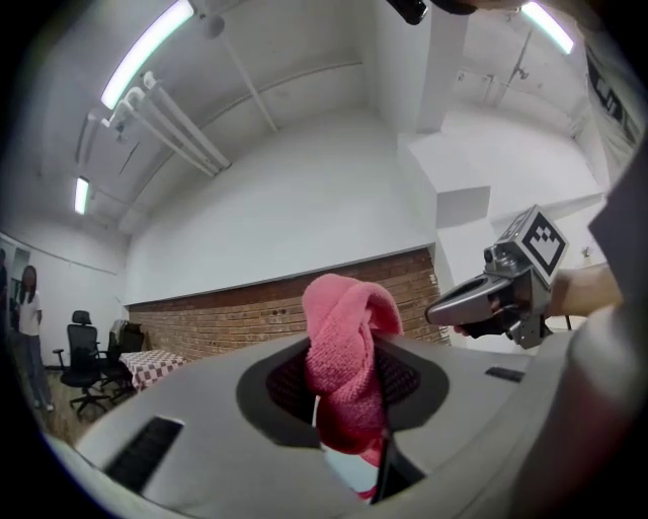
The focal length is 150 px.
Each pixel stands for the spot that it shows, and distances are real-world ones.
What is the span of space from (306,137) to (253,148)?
2.055ft

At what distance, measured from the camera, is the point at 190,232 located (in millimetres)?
1242

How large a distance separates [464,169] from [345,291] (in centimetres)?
107.9

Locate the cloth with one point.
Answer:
(348,354)

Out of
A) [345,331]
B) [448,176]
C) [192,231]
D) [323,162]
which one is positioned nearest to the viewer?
[345,331]

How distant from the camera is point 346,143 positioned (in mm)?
1115

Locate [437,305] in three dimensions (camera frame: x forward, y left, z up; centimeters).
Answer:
(16.3, -13.1, -6.3)

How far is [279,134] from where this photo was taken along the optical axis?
1.33 meters

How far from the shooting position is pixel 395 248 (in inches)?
33.48

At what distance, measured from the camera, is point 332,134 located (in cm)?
117.7

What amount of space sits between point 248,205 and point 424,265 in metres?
1.41

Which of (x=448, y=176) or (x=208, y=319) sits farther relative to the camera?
(x=208, y=319)

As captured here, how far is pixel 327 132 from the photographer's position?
1.20 meters

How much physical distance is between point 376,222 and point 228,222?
1189 millimetres

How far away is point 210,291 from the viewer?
1.04m

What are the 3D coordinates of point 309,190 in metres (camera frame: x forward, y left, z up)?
(1.057, 0.169, 0.477)

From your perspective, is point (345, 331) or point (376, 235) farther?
point (376, 235)

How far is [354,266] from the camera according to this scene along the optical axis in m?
1.00
